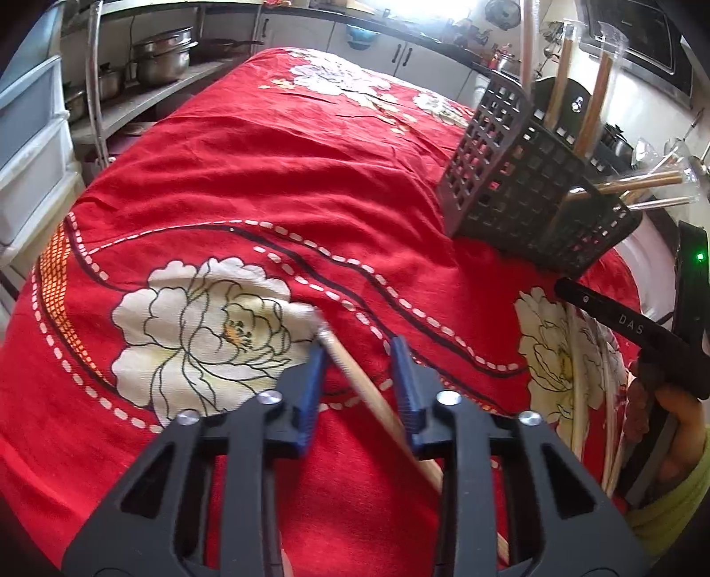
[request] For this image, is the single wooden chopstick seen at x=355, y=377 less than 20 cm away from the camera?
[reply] Yes.
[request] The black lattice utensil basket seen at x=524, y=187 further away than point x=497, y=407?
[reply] Yes.
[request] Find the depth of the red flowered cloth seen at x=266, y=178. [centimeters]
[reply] About 16.8 cm.
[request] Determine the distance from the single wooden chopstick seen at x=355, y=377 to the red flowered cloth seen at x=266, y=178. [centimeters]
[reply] About 13.8 cm.
